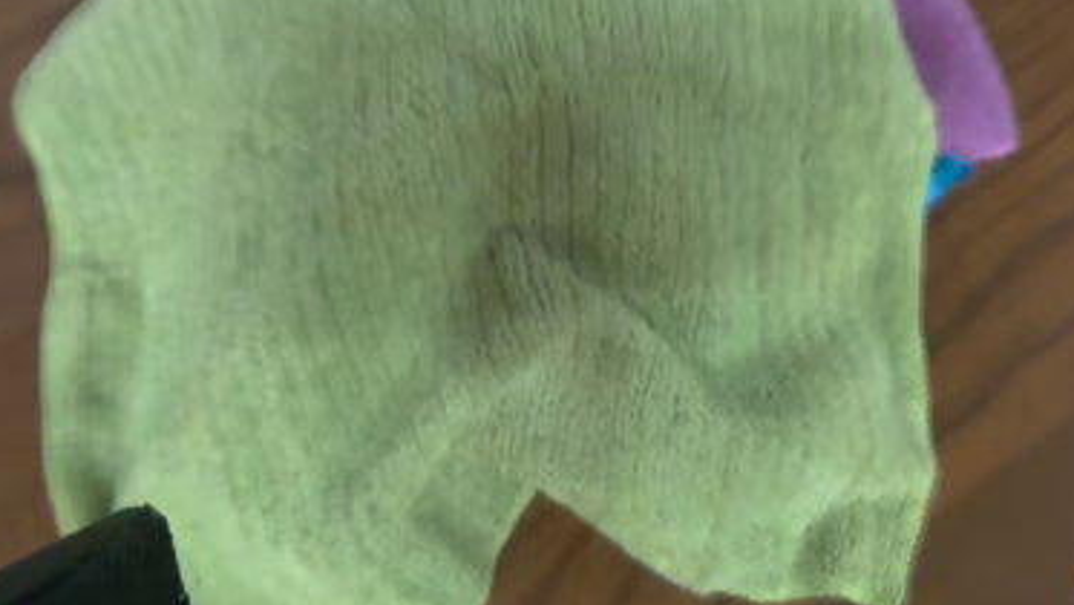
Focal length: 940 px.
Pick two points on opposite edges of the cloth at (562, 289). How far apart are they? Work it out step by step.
Physical span ≈ 26.8 cm
Edges: (43, 330), (918, 262)
Span in the image = sqrt((918 - 43)^2 + (330 - 262)^2) = 878 px
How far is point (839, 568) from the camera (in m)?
0.26
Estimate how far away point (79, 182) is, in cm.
29.6
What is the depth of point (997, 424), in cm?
28.4
